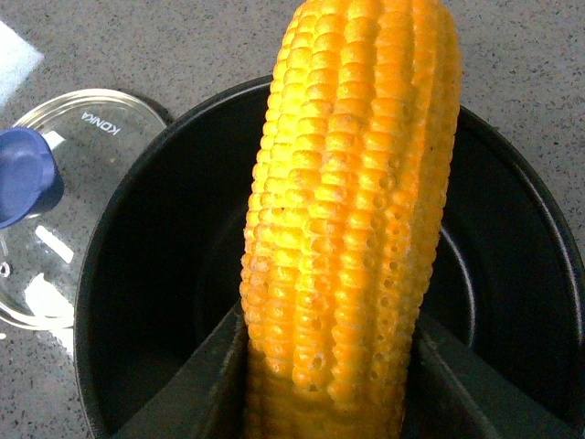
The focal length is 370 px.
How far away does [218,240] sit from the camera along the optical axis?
205 millimetres

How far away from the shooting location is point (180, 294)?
188 mm

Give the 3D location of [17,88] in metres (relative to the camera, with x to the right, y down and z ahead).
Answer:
(-0.215, -0.106, 0.282)

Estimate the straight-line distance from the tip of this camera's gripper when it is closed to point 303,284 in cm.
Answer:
2.8

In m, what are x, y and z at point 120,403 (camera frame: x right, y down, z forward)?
(-0.060, 0.063, 0.126)

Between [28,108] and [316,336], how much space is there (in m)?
0.31

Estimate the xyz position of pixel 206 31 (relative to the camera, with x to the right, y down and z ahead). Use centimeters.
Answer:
(-6.2, -13.8, 26.0)

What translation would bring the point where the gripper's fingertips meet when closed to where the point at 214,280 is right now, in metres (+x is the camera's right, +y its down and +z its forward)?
(-0.051, 0.009, 0.102)

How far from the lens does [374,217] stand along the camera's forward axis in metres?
0.07

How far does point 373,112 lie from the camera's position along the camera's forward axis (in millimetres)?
77

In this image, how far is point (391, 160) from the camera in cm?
7.6

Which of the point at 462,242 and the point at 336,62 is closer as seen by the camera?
the point at 336,62

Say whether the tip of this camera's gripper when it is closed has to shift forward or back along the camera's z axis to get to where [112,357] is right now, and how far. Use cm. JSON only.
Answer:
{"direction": "forward", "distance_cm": 3.3}

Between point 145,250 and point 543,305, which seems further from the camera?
point 145,250

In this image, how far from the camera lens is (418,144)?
0.256 ft

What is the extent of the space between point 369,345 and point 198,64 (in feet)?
0.78

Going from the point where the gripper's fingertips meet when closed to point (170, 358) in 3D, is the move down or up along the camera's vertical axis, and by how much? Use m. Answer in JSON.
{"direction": "down", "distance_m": 0.040}

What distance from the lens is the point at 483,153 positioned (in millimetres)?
124

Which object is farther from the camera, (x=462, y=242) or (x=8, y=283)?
(x=8, y=283)

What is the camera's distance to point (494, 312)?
15.8 cm

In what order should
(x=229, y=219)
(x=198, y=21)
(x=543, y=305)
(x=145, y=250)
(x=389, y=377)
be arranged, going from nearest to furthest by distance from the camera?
(x=389, y=377), (x=543, y=305), (x=145, y=250), (x=229, y=219), (x=198, y=21)

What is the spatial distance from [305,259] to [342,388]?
2.6 cm

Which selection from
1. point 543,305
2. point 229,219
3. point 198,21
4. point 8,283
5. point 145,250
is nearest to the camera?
point 543,305

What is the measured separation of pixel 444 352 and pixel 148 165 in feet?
0.40

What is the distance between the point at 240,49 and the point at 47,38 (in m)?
0.17

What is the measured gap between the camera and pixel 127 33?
0.28m

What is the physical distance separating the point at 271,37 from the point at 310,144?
20.2 centimetres
